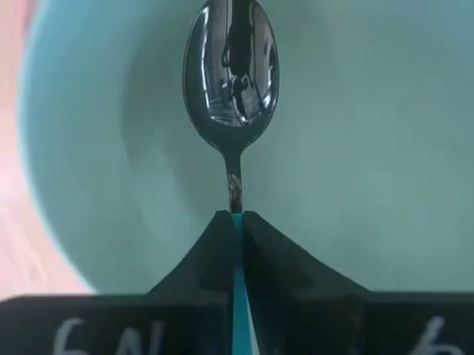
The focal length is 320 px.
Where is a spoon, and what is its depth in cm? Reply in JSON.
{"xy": [230, 57], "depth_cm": 10.5}
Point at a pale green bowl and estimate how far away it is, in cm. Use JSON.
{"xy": [381, 163], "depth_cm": 16.3}
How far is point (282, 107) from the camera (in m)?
0.163
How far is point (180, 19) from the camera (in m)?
0.153
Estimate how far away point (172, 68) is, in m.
0.162
